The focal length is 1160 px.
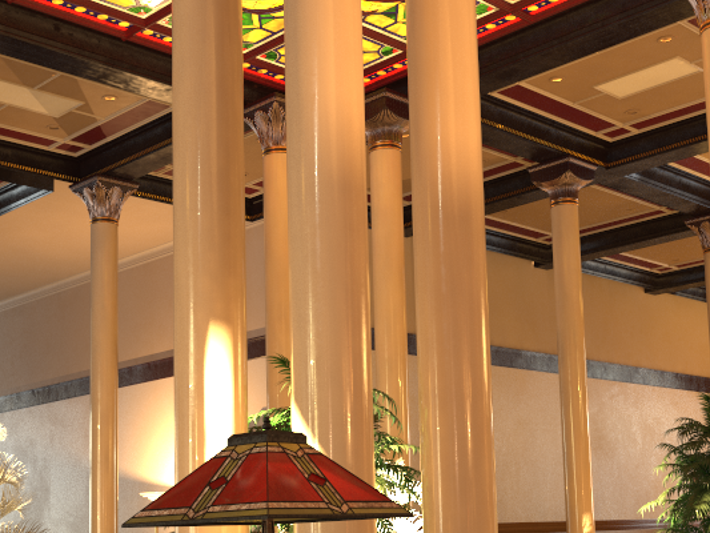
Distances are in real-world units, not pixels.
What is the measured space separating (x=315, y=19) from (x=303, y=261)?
3.50 feet

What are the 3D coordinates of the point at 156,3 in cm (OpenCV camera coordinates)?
(-189, -244, 1116)

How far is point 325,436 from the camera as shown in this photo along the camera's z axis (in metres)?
4.73

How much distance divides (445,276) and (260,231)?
514 inches

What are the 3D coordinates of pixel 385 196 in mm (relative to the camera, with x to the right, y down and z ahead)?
(328, -736, 12646)

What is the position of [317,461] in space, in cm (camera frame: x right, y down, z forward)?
(-5, 30, 175)

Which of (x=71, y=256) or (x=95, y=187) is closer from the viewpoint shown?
(x=95, y=187)

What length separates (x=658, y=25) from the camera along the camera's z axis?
37.6ft

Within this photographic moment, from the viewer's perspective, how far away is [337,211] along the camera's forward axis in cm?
496

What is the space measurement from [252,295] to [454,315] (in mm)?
13020

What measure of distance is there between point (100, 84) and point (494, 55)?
4.28 metres

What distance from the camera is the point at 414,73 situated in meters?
5.81

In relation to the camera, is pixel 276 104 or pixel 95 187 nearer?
pixel 276 104

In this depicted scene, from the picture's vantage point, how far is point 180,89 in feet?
18.9

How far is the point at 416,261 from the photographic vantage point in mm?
5637

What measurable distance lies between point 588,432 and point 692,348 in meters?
11.1

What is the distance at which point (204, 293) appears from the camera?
215 inches

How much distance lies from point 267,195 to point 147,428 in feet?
27.4

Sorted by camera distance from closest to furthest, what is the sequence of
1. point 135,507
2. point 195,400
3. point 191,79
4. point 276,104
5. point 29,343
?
point 195,400 < point 191,79 < point 276,104 < point 135,507 < point 29,343

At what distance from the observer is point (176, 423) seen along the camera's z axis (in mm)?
5414

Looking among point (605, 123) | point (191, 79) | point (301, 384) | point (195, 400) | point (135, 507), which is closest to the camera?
point (301, 384)

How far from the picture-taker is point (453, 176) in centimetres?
561

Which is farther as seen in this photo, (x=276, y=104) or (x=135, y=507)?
(x=135, y=507)
